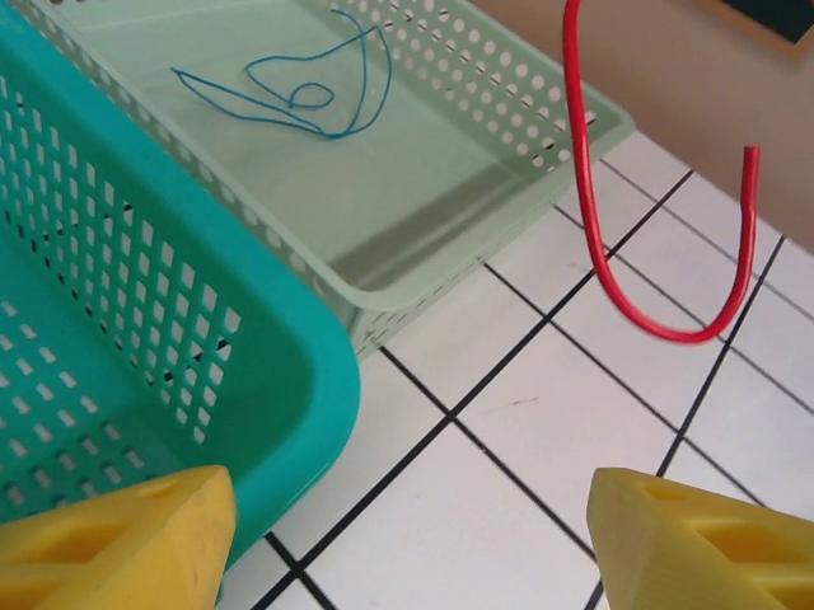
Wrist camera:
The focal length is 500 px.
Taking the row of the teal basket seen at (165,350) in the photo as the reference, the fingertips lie below it.
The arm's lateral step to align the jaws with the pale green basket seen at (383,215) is 16 millimetres to the left.
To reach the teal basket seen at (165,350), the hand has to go left.
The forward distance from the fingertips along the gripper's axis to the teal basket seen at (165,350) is 88 millimetres.
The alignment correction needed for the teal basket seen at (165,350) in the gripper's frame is 89 millimetres to the left and 23 millimetres down.
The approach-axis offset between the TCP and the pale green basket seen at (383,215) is 244 millimetres.
